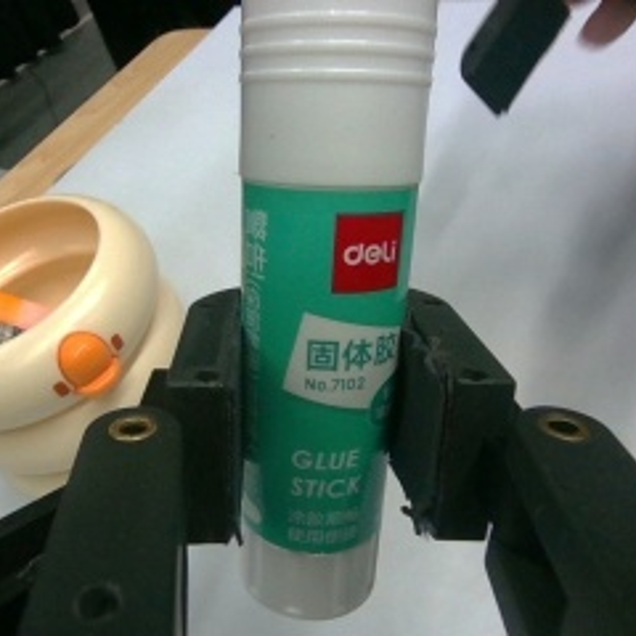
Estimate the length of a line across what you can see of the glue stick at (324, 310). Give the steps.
Physical span ≈ 2.5 cm
Endpoints: (245, 310), (404, 310)
Span in pixels = 404 - 245 = 159 px
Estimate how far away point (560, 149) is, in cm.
32.2
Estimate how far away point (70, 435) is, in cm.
20.0
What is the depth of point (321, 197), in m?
0.080
